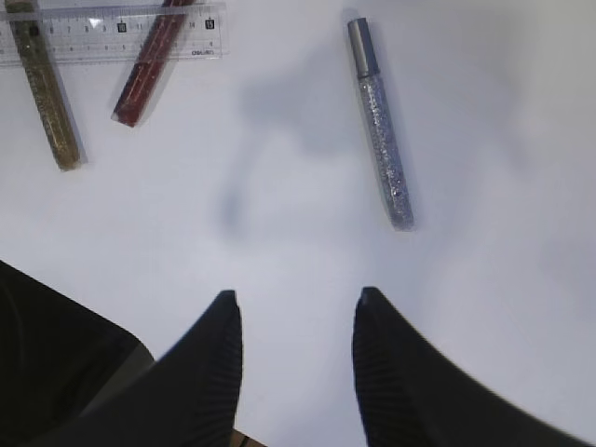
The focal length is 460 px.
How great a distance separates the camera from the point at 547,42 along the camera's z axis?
10.87 inches

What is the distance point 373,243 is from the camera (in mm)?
297

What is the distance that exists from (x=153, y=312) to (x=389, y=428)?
249 millimetres

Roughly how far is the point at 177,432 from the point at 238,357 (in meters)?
0.05

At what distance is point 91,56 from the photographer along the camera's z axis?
0.911 ft

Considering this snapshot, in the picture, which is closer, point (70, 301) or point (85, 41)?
point (85, 41)

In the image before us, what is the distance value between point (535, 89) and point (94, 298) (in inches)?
12.15

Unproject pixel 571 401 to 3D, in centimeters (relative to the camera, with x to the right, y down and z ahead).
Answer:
(18.4, 13.4, 31.3)

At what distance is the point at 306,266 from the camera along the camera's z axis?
300 millimetres

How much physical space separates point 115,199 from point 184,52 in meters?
0.10

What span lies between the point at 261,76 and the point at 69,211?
14.9cm

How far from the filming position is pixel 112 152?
28.8cm

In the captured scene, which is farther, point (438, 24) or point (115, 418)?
point (438, 24)

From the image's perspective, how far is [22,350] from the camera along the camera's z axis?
417mm

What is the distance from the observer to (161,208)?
11.56 inches

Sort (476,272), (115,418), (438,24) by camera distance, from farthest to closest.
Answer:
(476,272) → (438,24) → (115,418)

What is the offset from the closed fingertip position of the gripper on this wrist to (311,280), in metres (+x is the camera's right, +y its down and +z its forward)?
(0.009, 0.024, 0.180)

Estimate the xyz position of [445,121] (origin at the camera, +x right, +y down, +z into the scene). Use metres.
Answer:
(0.090, -0.052, 0.284)

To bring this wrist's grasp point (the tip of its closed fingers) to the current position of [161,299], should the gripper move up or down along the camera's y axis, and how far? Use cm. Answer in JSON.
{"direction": "down", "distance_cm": 3.7}

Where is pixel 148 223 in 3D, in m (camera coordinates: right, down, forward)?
(-0.098, 0.012, 0.295)

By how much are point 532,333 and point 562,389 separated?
1.83 inches

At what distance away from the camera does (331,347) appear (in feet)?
1.01

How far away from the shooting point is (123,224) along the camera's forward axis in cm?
29.5

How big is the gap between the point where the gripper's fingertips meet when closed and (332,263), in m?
0.18

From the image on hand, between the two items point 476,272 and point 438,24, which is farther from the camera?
point 476,272

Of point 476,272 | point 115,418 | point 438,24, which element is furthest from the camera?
point 476,272

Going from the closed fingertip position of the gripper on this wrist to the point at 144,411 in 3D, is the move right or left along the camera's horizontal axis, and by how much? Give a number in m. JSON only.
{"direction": "left", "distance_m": 0.022}
